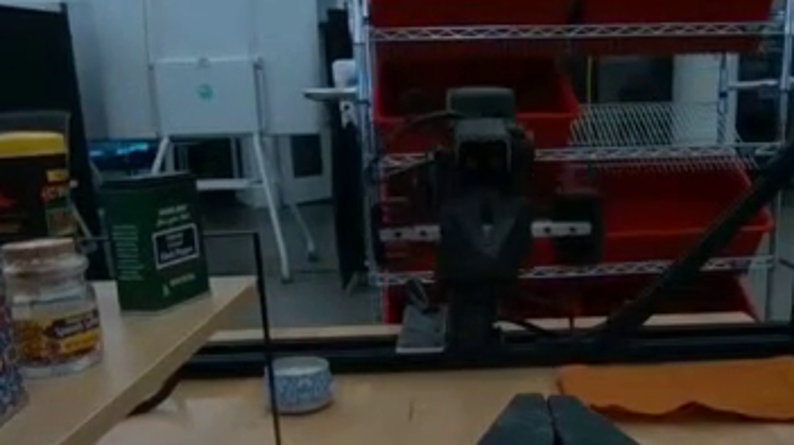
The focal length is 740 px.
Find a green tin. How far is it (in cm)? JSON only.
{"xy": [150, 204], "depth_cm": 44.0}
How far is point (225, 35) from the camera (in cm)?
404.5
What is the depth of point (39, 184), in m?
0.45
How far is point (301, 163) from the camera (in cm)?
448.5
